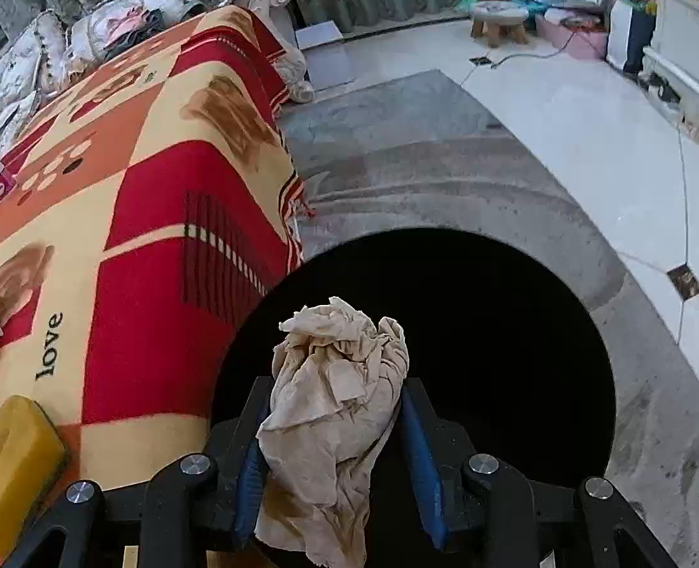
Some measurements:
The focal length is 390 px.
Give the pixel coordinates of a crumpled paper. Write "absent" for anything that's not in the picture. (x=333, y=437)
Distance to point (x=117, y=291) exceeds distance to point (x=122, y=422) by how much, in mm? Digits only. 60
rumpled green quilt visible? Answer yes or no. No
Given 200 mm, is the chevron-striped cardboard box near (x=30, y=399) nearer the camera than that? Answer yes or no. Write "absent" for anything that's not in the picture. absent
